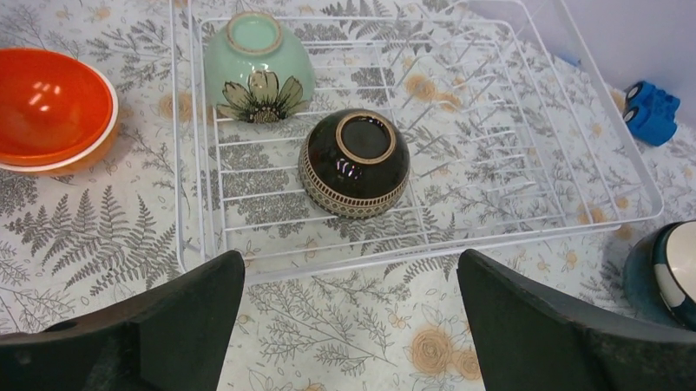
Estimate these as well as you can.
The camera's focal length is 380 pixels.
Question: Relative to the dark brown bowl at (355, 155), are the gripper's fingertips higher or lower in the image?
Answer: lower

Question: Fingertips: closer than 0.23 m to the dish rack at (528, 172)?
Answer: no

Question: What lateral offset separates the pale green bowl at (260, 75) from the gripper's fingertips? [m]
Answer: 0.086 m to the left

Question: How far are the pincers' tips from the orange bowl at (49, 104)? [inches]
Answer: 13.8 in

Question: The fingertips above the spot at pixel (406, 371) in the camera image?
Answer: yes

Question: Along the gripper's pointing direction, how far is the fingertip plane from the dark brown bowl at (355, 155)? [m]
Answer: 0.162 m

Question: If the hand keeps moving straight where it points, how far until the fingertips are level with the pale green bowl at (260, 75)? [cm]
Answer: 24.2 cm

